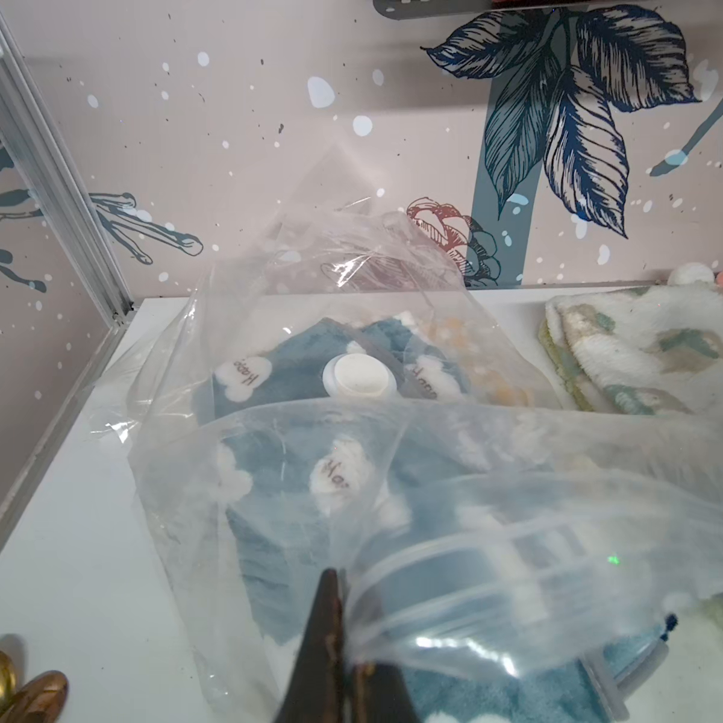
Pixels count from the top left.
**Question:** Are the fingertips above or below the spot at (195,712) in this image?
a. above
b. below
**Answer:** a

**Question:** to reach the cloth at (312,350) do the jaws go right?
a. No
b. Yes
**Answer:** a

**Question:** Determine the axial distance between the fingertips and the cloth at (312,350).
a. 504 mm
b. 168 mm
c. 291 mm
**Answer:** c

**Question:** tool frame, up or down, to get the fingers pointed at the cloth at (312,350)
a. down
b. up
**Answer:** a

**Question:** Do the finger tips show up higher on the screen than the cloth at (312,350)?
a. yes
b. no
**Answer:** b

